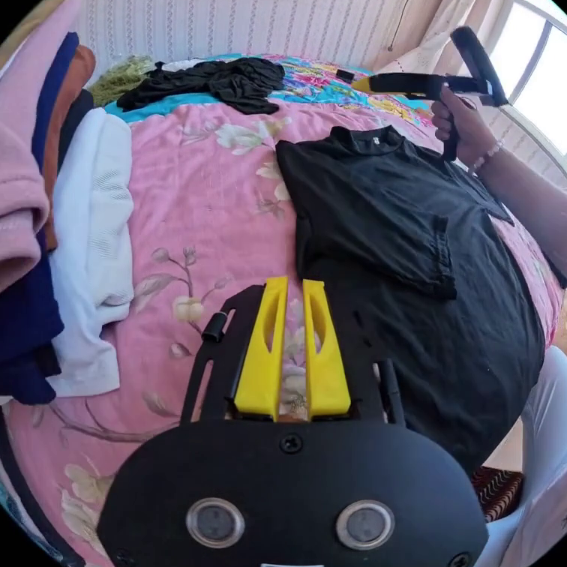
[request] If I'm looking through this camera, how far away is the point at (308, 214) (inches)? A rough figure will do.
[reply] 11 inches.
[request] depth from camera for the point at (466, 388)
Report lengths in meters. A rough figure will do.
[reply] 0.20 meters.
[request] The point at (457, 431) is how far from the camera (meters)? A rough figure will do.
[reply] 0.17 meters.
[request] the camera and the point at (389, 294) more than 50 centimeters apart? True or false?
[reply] False.
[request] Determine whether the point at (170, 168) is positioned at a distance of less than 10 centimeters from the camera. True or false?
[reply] False.
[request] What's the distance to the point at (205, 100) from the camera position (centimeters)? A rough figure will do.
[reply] 45 centimeters.
